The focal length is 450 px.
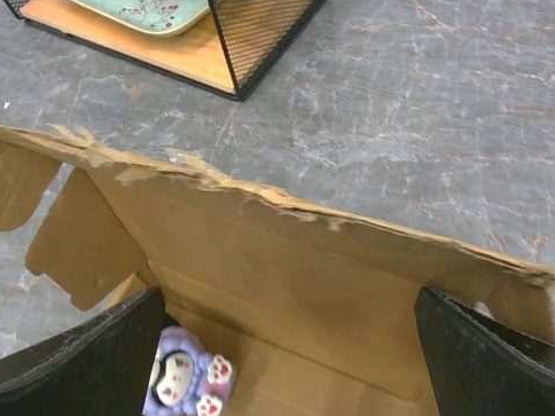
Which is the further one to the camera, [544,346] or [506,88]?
[506,88]

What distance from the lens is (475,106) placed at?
1.161 feet

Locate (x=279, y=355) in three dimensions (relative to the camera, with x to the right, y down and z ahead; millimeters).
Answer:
(1, 92, 275)

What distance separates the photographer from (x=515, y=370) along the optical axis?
83mm

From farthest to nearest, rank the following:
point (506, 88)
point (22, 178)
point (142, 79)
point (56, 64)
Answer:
point (56, 64) > point (142, 79) > point (506, 88) > point (22, 178)

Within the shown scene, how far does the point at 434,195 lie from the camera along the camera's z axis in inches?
12.49

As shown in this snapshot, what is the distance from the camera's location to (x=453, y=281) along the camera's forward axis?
12.8cm

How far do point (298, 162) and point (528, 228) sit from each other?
17.0 cm

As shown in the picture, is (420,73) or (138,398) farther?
(420,73)

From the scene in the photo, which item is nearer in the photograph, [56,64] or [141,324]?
[141,324]

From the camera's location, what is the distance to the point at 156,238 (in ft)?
0.706

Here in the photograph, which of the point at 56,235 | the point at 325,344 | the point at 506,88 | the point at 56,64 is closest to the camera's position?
the point at 56,235

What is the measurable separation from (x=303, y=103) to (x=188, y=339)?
221 millimetres

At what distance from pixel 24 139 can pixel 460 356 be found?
0.141 m

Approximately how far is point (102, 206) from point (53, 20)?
1.206ft

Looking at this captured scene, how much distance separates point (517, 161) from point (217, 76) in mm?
250

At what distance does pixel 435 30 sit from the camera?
40.5 cm

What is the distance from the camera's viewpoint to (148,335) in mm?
134

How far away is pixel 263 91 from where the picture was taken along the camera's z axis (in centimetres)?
39.6

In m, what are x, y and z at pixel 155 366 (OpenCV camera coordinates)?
(-0.065, 0.085, 0.238)

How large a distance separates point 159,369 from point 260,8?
13.06 inches

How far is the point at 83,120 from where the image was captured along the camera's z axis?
0.412 metres

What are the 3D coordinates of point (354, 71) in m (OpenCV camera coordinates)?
(0.067, -0.117, 0.392)
